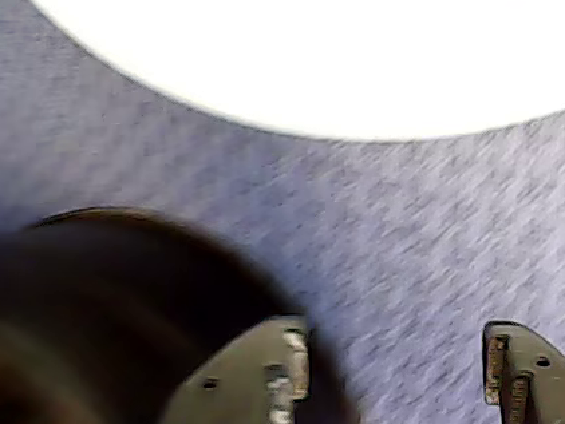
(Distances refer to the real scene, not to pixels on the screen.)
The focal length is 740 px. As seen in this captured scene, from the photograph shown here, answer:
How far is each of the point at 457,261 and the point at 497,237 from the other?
1.2 centimetres

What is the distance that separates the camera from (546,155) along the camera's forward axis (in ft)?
0.53

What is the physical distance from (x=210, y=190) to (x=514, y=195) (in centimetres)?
8.3

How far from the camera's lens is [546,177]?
164 mm

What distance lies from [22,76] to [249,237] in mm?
92

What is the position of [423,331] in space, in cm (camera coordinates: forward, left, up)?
(19.1, -3.7, -3.2)

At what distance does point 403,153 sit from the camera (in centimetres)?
17.8

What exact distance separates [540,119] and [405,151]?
3.4 centimetres

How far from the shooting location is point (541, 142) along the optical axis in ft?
0.53

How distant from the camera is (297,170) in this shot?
0.19m

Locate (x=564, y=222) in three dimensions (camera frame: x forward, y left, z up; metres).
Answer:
(0.166, -0.067, -0.003)

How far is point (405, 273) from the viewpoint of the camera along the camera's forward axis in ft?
0.62

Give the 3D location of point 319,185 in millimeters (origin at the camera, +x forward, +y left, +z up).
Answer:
(191, -10, 7)

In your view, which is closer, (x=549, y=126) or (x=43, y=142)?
(x=549, y=126)

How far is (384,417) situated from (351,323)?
0.104 feet

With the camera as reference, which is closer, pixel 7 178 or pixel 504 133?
pixel 504 133

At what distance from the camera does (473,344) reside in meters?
0.18

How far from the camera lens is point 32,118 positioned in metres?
0.22

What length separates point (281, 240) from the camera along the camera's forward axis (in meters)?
0.20

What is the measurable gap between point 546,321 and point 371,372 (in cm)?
5.2

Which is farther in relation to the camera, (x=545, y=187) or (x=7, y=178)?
(x=7, y=178)
